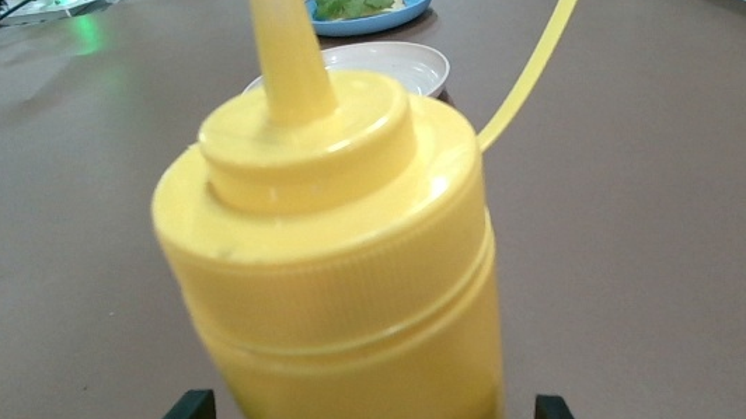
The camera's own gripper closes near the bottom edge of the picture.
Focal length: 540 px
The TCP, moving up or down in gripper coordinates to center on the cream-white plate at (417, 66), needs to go 158 mm up.
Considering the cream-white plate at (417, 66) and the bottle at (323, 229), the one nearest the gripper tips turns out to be the bottle.
